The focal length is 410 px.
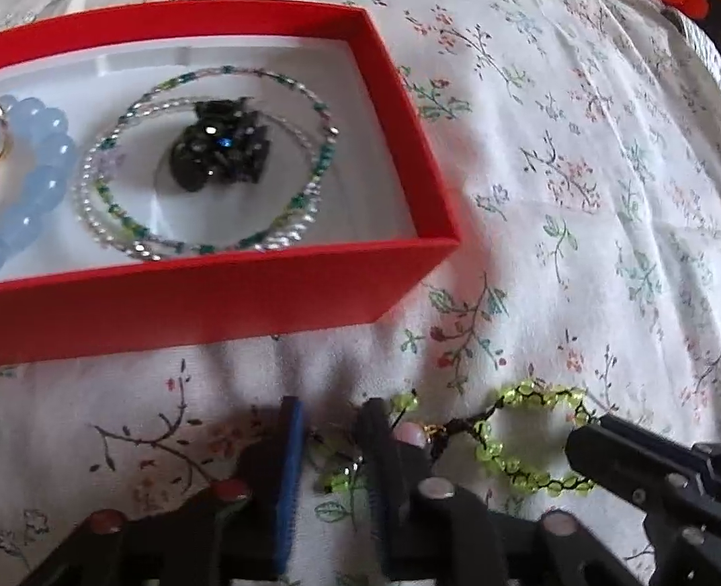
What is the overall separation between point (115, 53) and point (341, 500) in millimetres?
156

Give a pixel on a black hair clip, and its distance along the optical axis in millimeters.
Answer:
(220, 148), 90 millimeters

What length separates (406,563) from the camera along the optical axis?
6.4 centimetres

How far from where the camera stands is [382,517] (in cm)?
7.3

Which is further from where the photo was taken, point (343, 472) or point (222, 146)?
point (343, 472)

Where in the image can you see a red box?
(146, 306)

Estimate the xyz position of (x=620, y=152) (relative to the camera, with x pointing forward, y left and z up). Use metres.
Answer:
(0.225, -0.175, 0.095)

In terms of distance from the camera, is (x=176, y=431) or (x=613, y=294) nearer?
(x=176, y=431)

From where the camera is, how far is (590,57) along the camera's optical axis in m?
0.258

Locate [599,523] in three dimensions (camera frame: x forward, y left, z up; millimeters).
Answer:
(132, -102, -94)

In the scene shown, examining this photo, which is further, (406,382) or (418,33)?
(418,33)

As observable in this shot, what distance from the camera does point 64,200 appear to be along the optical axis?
0.082 metres

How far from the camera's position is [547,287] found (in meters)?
0.157

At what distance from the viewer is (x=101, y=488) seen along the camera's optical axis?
0.303 feet

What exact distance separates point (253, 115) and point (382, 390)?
0.290ft

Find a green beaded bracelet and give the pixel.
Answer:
(533, 440)

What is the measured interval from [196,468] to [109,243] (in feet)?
0.219

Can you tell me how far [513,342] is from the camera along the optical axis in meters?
0.142

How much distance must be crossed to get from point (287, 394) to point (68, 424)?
0.226 ft

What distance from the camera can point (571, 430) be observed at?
0.141m
